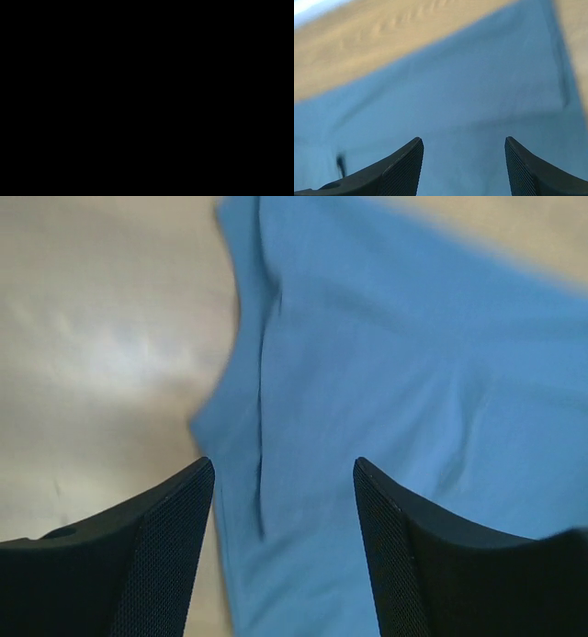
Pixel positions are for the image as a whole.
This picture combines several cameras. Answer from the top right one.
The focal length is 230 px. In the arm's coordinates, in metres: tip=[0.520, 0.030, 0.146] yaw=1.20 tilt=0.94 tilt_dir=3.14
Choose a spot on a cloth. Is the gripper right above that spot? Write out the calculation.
Cloth: pixel (464, 111)
Where the gripper would land: (516, 127)
Gap right in the picture ≈ -0.066 m
Gap up in the picture ≈ 0.017 m
Picture right, in the arm's axes = (cos(yaw), sin(yaw)) = (cos(1.20), sin(1.20)) = (0.362, 0.932)
Picture up, in the arm's axes = (-sin(yaw), cos(yaw)) = (-0.932, 0.362)
Move = gap right × picture right + gap up × picture up = -0.066 × (0.362, 0.932) + 0.017 × (-0.932, 0.362) = (-0.040, -0.055) m
Goal = tip + move = (0.520, 0.030) + (-0.040, -0.055) = (0.480, -0.025) m
Length of the move = √((-0.040)² + (-0.055)²) = 0.068 m
Lined up (within 0.02 m)? 0.068 ≥ 0.02, so no
